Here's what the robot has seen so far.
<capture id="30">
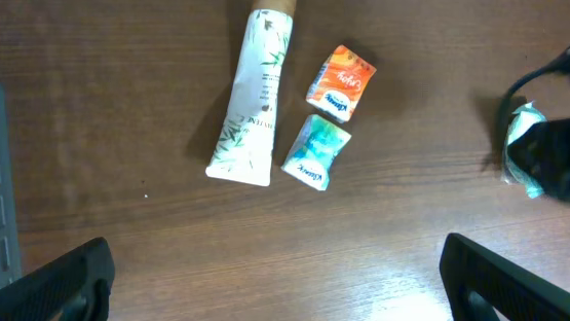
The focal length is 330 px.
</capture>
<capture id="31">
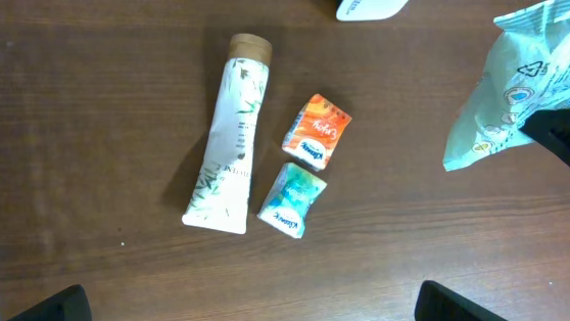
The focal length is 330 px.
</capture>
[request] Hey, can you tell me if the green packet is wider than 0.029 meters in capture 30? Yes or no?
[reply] yes
